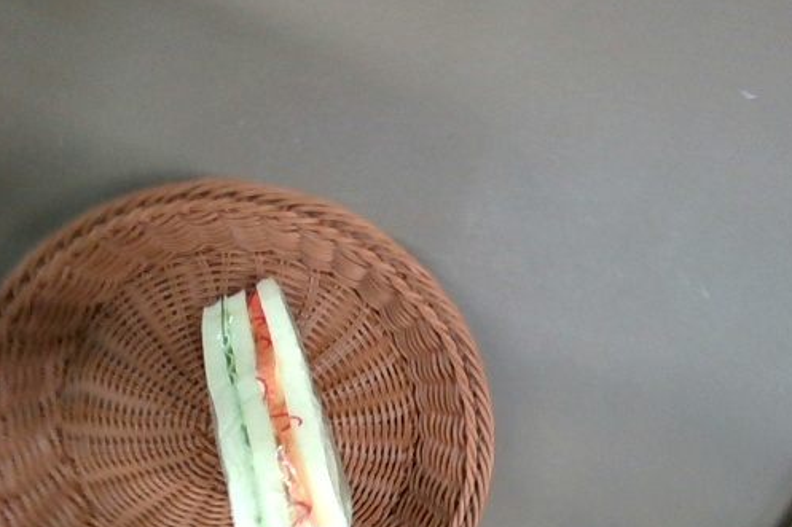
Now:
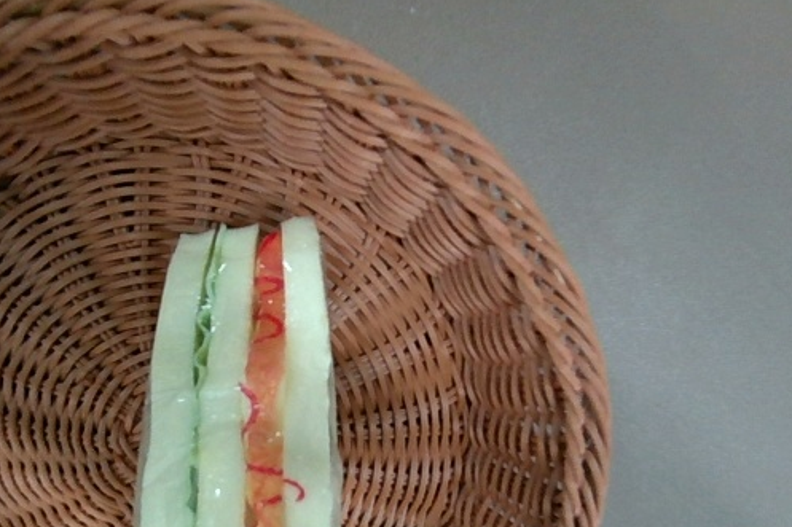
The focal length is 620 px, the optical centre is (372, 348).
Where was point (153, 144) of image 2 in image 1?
[174, 261]
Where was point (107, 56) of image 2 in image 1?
[140, 228]
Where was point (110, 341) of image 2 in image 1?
[180, 381]
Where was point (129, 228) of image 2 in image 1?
[174, 313]
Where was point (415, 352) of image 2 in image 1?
[360, 337]
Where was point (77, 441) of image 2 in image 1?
[176, 447]
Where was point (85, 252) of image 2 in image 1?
[153, 334]
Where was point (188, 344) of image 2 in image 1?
[223, 365]
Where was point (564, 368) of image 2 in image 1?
[434, 320]
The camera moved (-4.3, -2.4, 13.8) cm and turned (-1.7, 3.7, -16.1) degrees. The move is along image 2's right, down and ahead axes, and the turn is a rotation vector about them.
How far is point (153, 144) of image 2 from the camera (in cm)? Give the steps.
Match in image 1: (174, 261)
Lens distortion: small
Without the rotation = (174, 261) rotated by (1.7, -3.7, 16.1) degrees = (164, 182)
Disparity in y = 182 - 144 = 38 px
Pixels from centre = 182 - 348 = -166 px
Depth = (focal length * move down - pixels from centre * move ahead) / disparity = (620 * (-2.4) - (-166) * 13.8) / 38 = (-1488 - (-2290.8)) / 38 = 802.8 / 38 = 21.1 cm
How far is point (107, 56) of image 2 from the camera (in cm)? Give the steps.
Match in image 1: (140, 228)
Lens distortion: small
Without the rotation = (140, 228) rotated by (1.7, -3.7, 16.1) degrees = (139, 138)
Disparity in y = 138 - 56 = 82 px
Pixels from centre = 138 - 348 = -210 px
Depth = (focal length * move down - pixels from centre * move ahead) / disparity = (620 * (-2.4) - (-210) * 13.8) / 82 = (-1488 - (-2898)) / 82 = 1410 / 82 = 17.2 cm
